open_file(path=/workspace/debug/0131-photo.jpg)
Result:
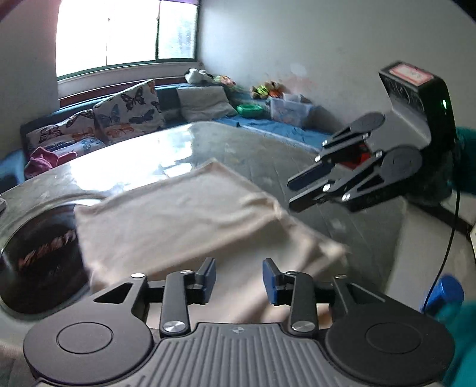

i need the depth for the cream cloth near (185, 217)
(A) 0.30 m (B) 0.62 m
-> (A)
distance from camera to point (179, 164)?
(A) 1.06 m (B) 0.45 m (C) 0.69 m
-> (B)
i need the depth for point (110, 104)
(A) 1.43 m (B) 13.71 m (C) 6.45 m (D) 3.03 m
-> (A)
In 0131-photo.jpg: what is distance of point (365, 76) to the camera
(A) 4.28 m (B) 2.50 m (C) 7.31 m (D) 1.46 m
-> (D)
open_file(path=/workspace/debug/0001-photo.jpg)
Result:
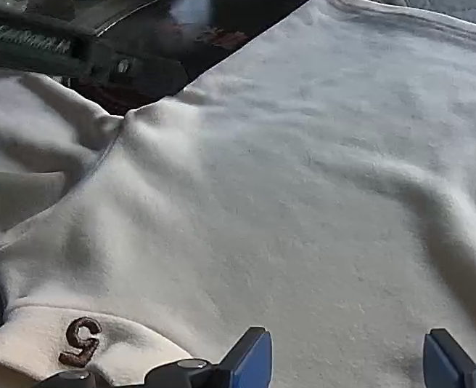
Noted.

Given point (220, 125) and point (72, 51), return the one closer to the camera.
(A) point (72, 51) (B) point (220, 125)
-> (A)
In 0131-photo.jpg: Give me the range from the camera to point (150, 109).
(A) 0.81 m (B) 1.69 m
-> (B)
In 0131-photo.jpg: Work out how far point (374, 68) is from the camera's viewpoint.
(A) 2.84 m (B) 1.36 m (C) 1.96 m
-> (B)
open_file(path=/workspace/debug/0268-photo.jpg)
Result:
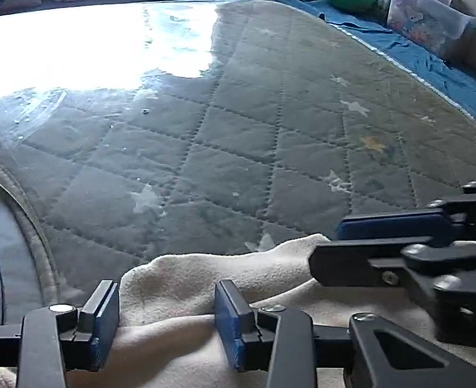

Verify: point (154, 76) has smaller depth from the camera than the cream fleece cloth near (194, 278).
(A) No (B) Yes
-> (A)
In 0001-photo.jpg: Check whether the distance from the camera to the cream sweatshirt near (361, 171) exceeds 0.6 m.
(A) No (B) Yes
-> (A)
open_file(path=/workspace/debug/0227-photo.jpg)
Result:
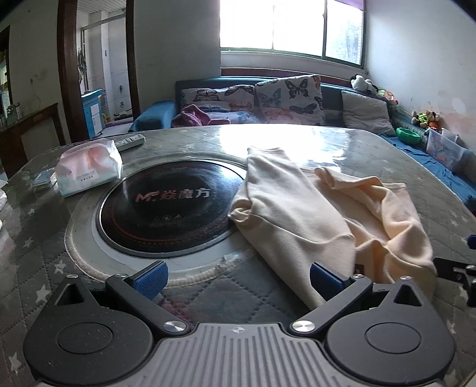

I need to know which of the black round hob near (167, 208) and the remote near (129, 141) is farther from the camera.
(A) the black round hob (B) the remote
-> (B)
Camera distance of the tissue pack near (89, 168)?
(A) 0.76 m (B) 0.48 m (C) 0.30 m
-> (C)
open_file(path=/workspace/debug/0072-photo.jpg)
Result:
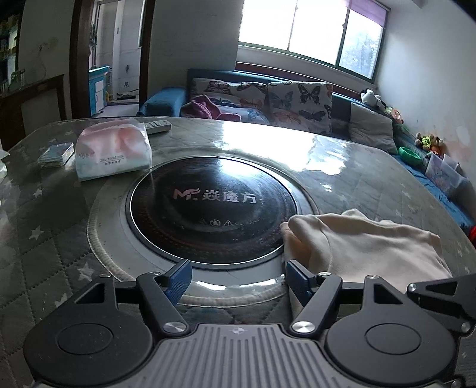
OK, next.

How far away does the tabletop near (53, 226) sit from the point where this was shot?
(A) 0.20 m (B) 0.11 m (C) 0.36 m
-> (A)
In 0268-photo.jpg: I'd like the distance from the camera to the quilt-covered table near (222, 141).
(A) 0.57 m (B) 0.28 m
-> (B)
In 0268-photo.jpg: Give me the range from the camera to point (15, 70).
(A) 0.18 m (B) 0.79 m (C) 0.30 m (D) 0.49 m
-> (C)
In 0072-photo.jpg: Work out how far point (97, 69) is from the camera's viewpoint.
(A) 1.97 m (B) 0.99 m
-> (A)
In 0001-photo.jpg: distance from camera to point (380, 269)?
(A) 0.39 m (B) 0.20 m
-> (B)
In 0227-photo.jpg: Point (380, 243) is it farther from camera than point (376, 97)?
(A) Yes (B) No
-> (B)
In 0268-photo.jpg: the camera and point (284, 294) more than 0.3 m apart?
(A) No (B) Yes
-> (A)
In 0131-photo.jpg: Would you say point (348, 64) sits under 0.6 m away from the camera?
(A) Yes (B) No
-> (B)
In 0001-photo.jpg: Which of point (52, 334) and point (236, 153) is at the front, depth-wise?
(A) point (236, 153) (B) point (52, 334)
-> (B)
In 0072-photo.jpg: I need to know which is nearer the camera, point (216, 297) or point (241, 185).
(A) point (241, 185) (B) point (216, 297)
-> (B)
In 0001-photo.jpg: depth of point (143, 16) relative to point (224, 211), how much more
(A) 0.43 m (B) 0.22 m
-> (B)
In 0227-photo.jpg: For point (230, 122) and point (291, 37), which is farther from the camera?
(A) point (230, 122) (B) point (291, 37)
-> (B)
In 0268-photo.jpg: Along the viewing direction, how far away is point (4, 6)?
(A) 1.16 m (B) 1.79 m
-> (A)
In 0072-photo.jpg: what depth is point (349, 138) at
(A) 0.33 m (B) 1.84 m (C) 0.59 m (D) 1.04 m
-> (B)
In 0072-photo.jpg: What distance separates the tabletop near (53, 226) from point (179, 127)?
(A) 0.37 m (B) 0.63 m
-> (A)
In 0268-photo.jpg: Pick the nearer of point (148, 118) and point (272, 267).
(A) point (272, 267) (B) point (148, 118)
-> (A)
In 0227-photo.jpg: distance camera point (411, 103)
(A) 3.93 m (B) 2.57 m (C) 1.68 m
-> (C)
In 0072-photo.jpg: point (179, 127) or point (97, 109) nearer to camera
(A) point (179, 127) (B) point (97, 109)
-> (A)
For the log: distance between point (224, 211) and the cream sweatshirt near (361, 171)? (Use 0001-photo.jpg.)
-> 0.07 m
